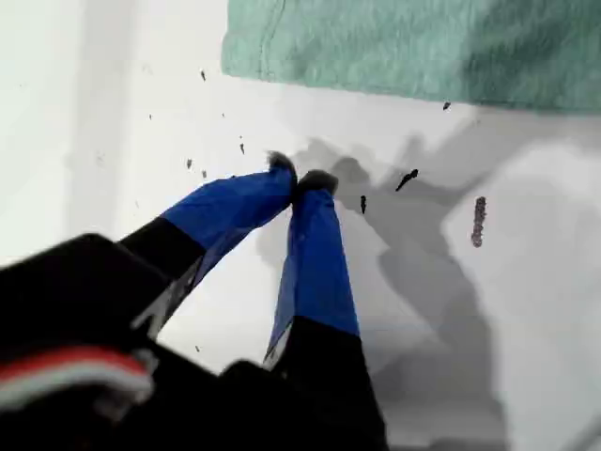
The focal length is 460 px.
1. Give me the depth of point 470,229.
17.0 cm
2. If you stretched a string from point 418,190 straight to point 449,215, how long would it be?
1.5 cm
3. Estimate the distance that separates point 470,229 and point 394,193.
3.1 cm
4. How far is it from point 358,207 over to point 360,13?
7.2 cm
